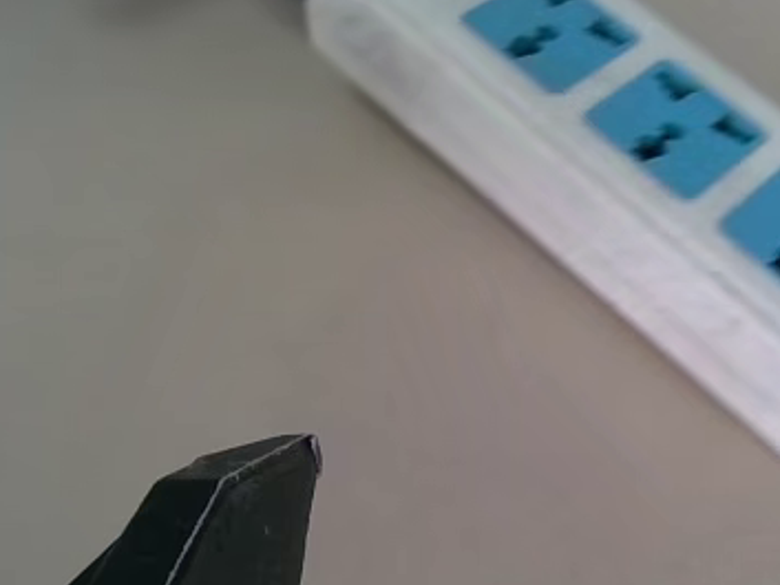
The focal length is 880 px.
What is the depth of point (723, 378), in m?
0.226
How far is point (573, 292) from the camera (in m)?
0.243
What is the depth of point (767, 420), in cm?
22.3
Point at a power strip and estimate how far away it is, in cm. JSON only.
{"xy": [761, 259], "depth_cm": 21.3}
